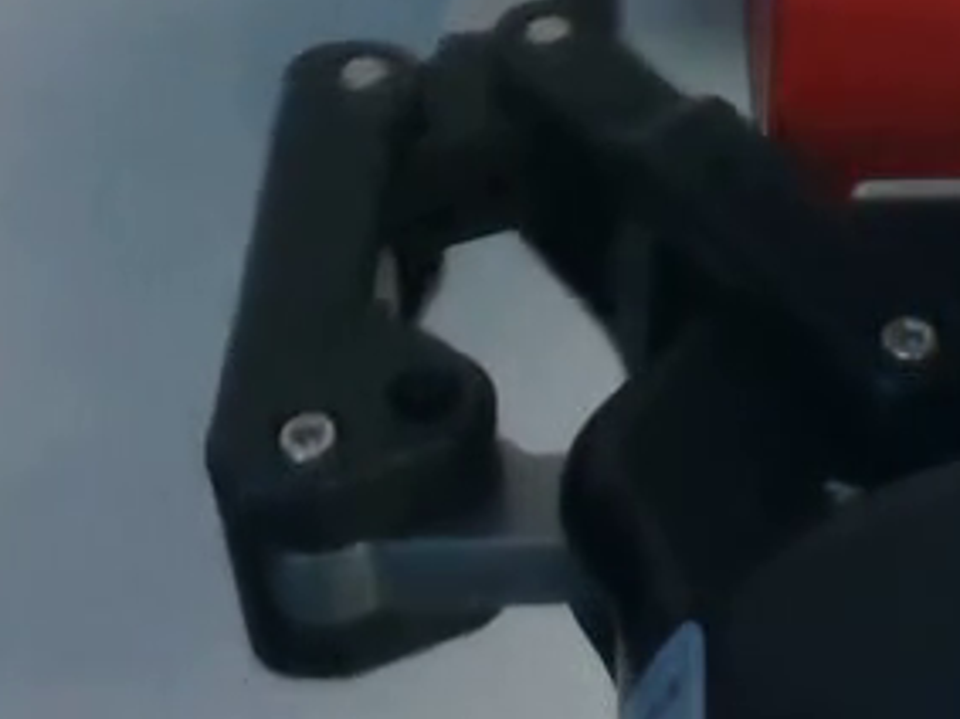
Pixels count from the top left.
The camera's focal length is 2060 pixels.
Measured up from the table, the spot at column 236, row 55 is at zero centimetres.
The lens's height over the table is twenty-three centimetres.
